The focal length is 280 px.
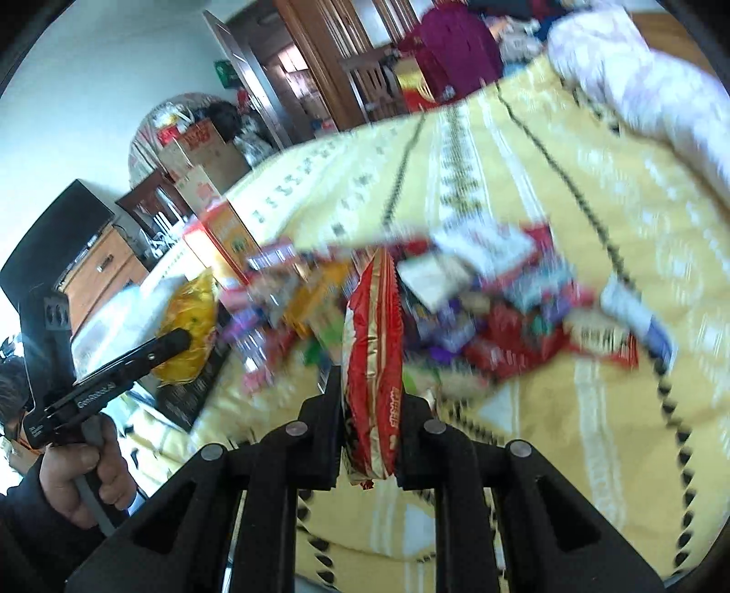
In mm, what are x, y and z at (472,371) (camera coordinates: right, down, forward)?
(90, 56, 217)

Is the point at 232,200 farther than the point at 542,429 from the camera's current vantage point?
Yes

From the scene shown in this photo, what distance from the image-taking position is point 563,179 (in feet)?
1.175

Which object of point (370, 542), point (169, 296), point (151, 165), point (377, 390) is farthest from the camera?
point (151, 165)

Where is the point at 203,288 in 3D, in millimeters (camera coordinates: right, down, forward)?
(-147, -14, 224)

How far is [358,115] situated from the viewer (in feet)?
5.692

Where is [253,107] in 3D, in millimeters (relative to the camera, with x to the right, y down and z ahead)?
(-936, -1649, 1780)

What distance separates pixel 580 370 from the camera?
188 mm

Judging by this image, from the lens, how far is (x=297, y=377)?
1.024ft

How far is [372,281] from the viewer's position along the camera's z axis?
0.313 feet

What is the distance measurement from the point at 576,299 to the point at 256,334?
351 mm

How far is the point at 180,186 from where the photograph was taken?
1.497 m

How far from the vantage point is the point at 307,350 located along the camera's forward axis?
0.335 m

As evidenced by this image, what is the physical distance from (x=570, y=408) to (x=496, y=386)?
7.2cm

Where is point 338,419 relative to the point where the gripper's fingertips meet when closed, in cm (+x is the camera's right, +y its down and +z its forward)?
(-0.9, 0.0, -4.6)

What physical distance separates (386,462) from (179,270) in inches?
33.90

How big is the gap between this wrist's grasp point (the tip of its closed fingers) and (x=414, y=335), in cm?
13.2

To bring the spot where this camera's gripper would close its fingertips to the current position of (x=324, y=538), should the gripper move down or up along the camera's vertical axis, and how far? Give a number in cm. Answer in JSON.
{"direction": "down", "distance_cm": 15.5}

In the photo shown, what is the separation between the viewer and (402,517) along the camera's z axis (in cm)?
16.2

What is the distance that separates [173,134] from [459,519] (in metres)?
2.289

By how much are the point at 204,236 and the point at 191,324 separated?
0.756 feet

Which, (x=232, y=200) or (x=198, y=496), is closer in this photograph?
(x=198, y=496)

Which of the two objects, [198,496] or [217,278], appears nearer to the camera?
[198,496]

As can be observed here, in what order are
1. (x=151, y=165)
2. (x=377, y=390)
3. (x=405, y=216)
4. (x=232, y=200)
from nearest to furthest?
(x=377, y=390) < (x=405, y=216) < (x=232, y=200) < (x=151, y=165)

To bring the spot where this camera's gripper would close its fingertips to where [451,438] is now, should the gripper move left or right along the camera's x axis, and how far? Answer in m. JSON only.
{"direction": "right", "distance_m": 0.023}

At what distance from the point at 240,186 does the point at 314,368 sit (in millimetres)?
1106

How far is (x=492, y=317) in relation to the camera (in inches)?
10.21
